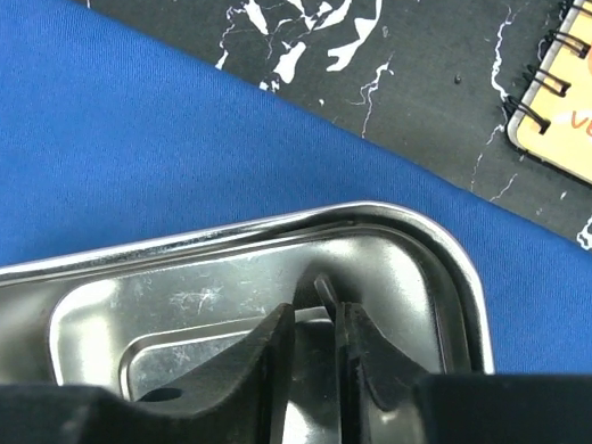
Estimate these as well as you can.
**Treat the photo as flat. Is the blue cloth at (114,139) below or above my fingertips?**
above

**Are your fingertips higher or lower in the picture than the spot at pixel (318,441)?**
higher

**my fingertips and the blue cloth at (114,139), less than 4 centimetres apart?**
no

